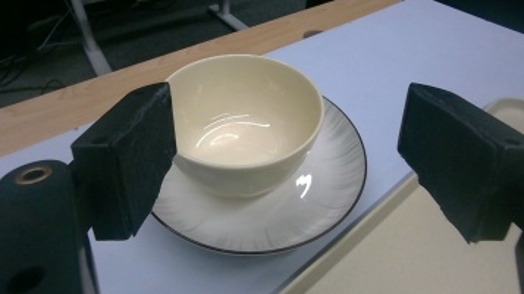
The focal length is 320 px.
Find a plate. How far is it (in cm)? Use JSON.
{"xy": [269, 224], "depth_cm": 22.6}
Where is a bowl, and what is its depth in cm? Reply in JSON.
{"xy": [247, 102], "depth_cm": 29.0}
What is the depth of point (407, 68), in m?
0.401
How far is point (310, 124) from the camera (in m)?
0.235
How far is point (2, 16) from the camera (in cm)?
131.6
